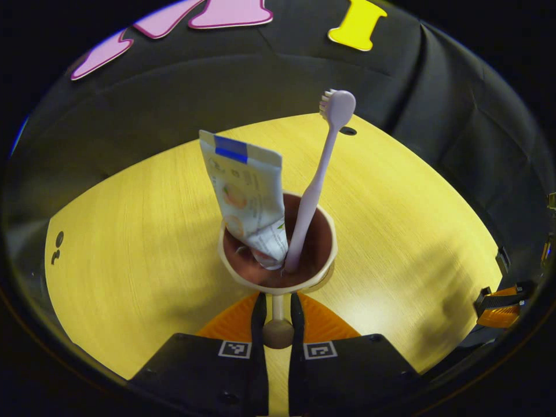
Q: The point at (387,292) is how far from the camera?
A: about 196 mm
Q: Tell me which of the pale lilac toothbrush at pixel (315,185) and the white toothpaste tube at pixel (249,197) sits nearer to the lens.
A: the white toothpaste tube
Q: Checking: how far is the point at (388,306) from my camera right now?
A: about 183 mm
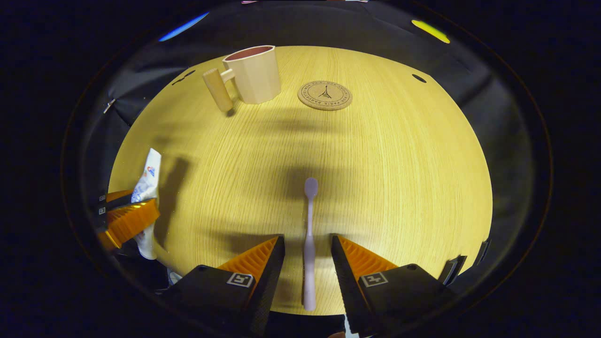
Q: The coaster at pixel (325,95) is how far from the camera?
A: about 212 mm
Q: Tell me which of the pale pink toothbrush at pixel (309,234) and the point at (202,144) sits nearer to the lens.
A: the pale pink toothbrush at pixel (309,234)
Q: Checking: how far is the wooden table at pixel (399,164) from my camera right now?
A: about 166 mm
